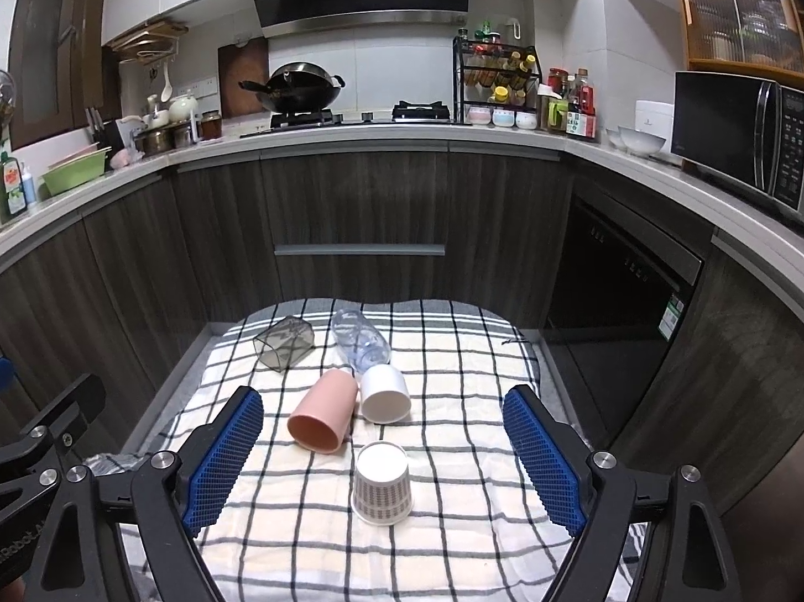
(1) If someone wrongly assumed the dishwasher and the white cup @ column 386, row 394 were equally far from the camera, would they overestimate or underestimate how big the white cup @ column 386, row 394 is compared with the dishwasher?
Solution: overestimate
(2) Reading the image line by line, starting at the top like a page of text, which of the dishwasher or the patterned paper cup @ column 382, row 484 comes later?
Solution: the patterned paper cup
(3) To stop the dishwasher from being pushed sideways into the patterned paper cup @ column 382, row 484, which side of the dishwasher should a stopper go on, left or right, as the camera sees it?
Solution: left
(4) Dragging both straight at the camera, does the patterned paper cup @ column 382, row 484 reach it after the smoky grey square cup @ column 285, row 341?
Solution: no
(5) Is a small leftward camera yaw a good way to centre the dishwasher?
Solution: no
(6) With fake shallow focus locked on the nearest part of the scene, which of the smoky grey square cup @ column 285, row 341 or the pink cup @ column 319, row 417 would look crisper?
Solution: the pink cup
